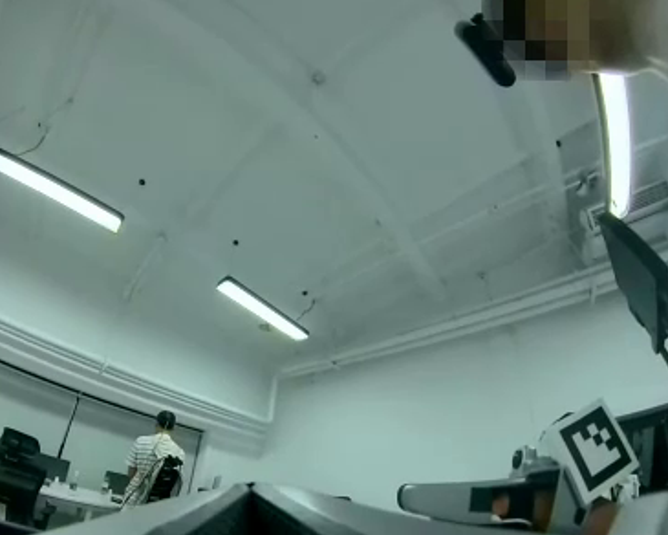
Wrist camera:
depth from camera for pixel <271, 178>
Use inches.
92.0
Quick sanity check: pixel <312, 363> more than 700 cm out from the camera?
no
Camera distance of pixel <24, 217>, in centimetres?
191.4
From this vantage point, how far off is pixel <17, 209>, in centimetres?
182.8
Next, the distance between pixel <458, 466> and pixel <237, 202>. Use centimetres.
325.5
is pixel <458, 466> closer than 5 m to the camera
yes
